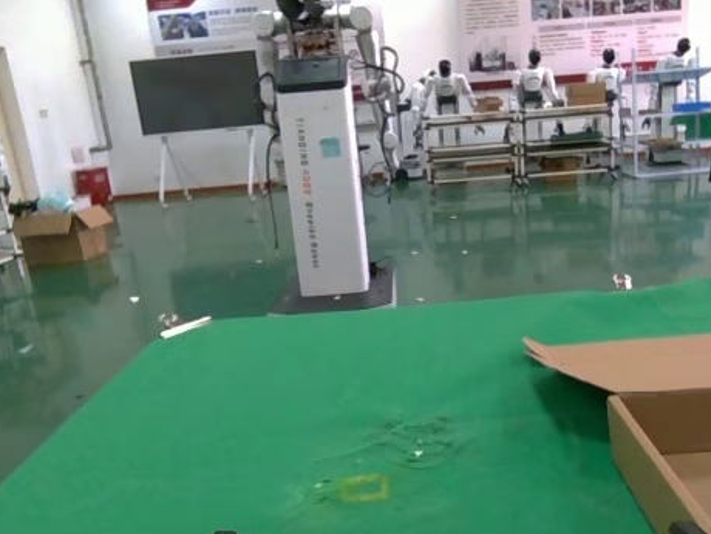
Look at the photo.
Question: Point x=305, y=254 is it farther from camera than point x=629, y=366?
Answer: yep

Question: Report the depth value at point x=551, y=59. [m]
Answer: 6.46

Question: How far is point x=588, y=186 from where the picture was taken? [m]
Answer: 5.50

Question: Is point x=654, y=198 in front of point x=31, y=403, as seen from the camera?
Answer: nope

